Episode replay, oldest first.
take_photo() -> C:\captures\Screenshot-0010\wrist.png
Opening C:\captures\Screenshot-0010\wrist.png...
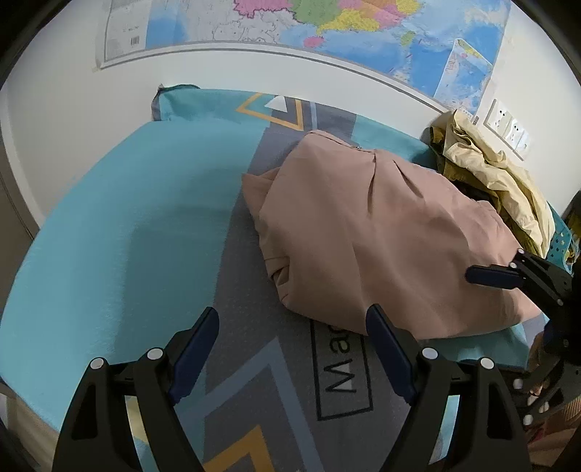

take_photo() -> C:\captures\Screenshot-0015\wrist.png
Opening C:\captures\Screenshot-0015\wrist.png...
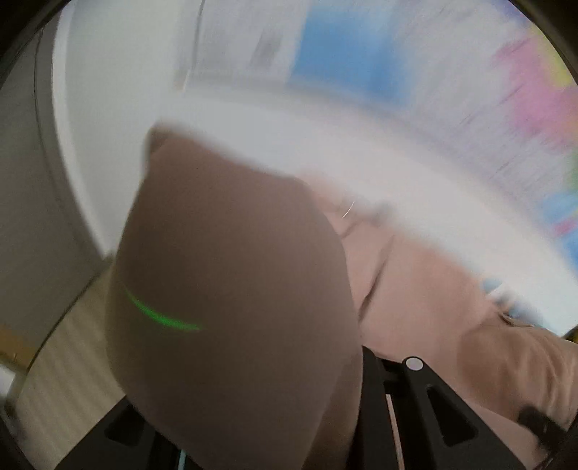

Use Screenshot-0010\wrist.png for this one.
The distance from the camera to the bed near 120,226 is 16.3 centimeters.
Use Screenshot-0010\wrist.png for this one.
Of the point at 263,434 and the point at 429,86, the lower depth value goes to the point at 263,434.
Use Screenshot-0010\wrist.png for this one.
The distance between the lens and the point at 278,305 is 15.4 centimeters.
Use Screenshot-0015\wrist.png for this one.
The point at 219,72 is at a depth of 20.0 centimeters.
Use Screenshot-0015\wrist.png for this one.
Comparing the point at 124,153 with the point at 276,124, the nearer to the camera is the point at 276,124.
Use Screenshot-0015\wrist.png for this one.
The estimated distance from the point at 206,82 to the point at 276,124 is 12.0 centimeters.
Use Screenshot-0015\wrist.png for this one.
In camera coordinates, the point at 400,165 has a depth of 19.6 centimeters.
